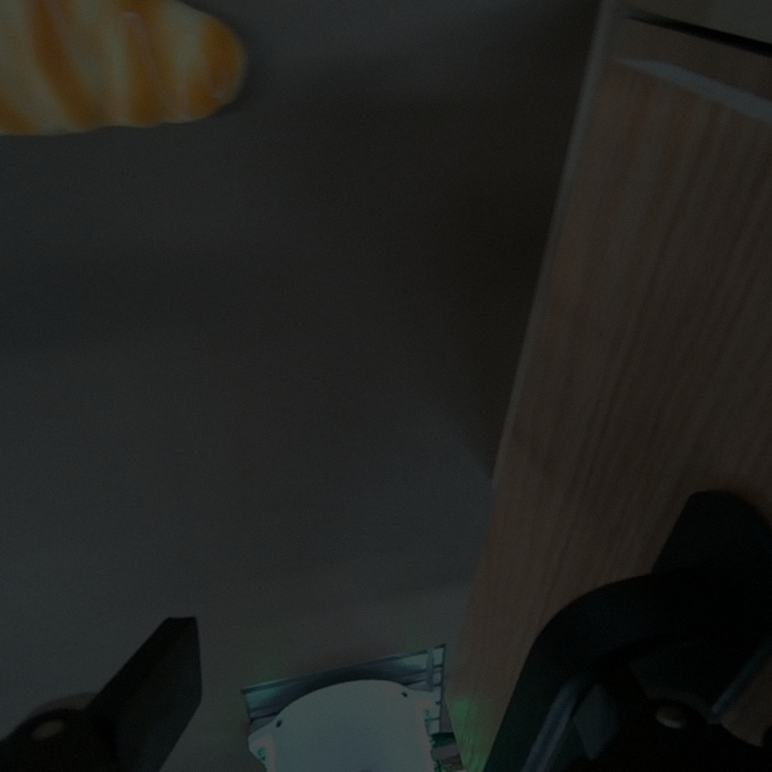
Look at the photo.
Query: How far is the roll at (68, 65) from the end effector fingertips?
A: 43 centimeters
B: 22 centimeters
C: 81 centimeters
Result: B: 22 centimeters
